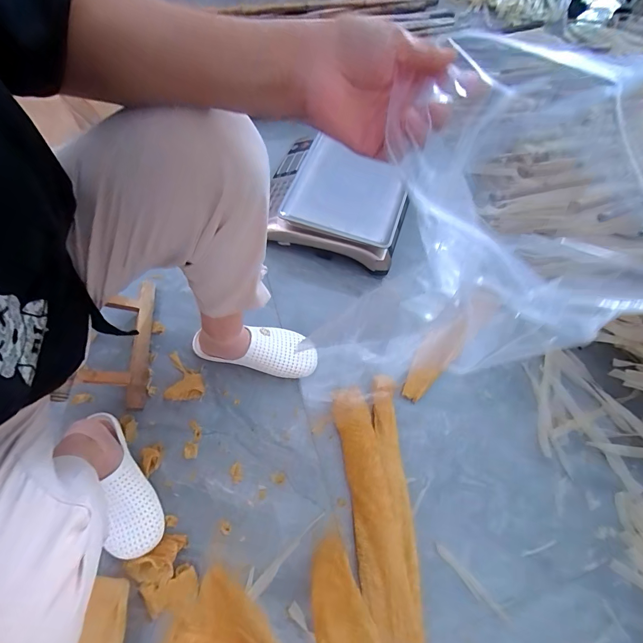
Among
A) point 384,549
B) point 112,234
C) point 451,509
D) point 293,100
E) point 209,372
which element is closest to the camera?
point 293,100

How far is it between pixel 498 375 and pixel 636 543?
0.33 meters

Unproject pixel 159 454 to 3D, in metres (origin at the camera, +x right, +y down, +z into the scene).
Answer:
(-0.282, 0.231, 0.581)

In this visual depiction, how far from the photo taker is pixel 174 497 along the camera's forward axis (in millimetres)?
560

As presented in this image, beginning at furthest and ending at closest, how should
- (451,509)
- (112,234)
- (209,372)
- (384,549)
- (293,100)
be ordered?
(209,372)
(451,509)
(384,549)
(112,234)
(293,100)

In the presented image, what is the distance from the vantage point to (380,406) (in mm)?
607

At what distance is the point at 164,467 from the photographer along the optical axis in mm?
576

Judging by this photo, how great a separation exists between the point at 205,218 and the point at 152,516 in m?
0.48

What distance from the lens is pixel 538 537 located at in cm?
54.8

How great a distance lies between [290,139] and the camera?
814 millimetres

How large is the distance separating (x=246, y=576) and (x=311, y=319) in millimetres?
507

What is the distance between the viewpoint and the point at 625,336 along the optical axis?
58.5 cm

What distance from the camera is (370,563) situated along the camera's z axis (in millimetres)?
514

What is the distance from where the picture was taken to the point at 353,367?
585mm

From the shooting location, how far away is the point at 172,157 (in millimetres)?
291

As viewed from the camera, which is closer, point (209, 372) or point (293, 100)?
point (293, 100)

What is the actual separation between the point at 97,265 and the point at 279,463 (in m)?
0.42

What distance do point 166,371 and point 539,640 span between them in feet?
2.46

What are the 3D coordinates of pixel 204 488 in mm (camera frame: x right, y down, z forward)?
(-200, 285, 570)

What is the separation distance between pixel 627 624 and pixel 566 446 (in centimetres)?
25.5

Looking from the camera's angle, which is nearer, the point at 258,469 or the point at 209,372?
the point at 258,469

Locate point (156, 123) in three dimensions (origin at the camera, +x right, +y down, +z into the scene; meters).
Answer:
(-0.136, -0.163, 0.275)

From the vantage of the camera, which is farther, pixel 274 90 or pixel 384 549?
pixel 384 549
